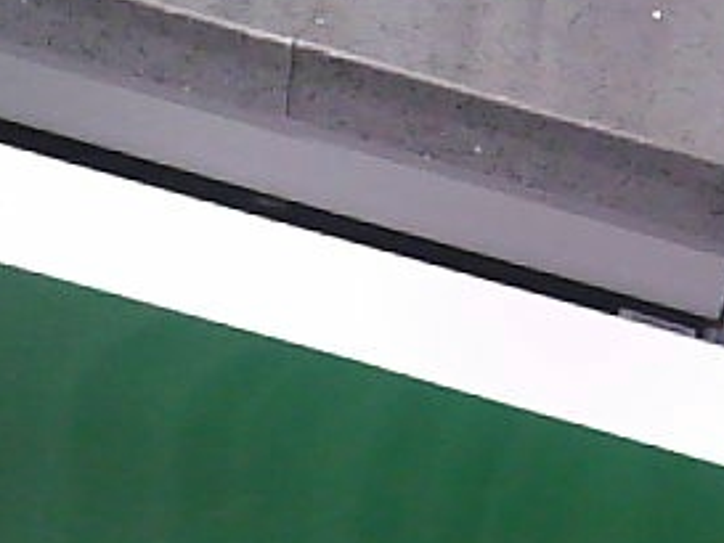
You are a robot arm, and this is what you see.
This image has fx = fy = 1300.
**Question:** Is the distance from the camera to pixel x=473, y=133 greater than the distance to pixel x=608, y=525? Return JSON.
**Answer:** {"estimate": true}

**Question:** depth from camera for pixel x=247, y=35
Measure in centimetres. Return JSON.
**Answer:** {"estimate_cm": 60.1}

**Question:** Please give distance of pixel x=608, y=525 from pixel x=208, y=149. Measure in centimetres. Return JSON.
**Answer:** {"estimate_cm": 32.3}

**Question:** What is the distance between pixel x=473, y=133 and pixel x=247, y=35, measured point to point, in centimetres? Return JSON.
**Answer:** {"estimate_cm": 10.9}

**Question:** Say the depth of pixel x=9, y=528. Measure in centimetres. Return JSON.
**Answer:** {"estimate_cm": 36.4}

